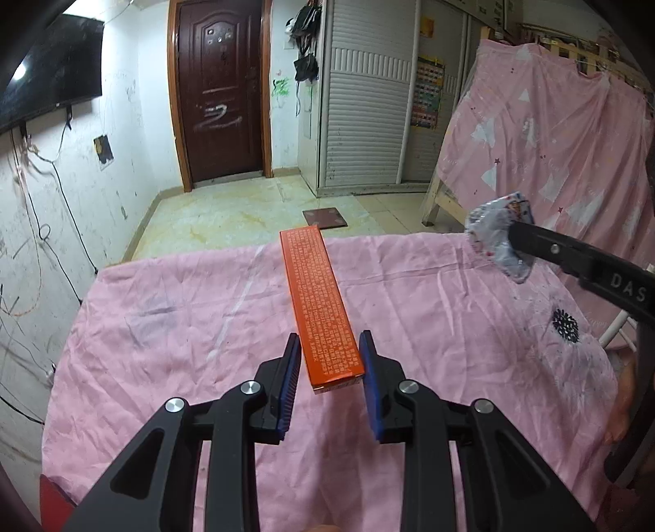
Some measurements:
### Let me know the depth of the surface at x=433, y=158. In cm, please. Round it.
207 cm

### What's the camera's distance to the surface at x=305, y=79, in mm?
1377 mm

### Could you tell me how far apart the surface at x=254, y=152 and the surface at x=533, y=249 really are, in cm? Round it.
254 cm

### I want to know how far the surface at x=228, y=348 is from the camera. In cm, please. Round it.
16 cm

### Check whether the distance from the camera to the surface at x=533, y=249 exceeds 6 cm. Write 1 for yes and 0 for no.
1

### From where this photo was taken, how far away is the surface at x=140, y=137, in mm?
1459 mm

